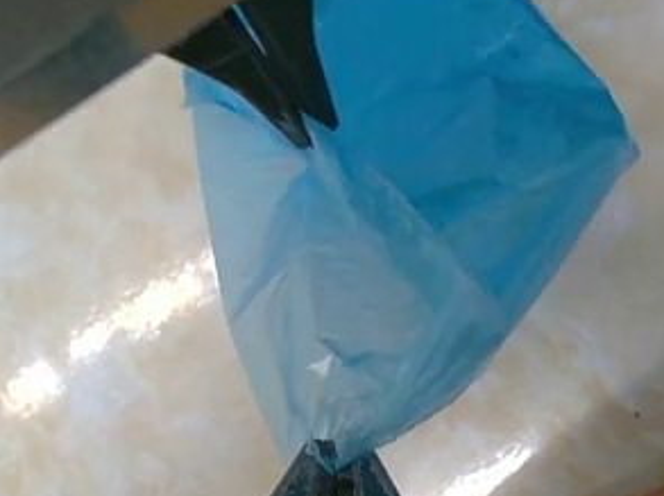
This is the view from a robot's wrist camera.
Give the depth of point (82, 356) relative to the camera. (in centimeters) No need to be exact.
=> About 36 cm.
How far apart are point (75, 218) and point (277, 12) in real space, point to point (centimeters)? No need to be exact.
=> About 22 cm.
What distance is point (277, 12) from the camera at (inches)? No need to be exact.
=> About 7 in.
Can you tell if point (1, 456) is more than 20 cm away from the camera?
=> Yes.
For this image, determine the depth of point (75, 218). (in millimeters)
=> About 365 mm.
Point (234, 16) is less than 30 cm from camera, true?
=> Yes.
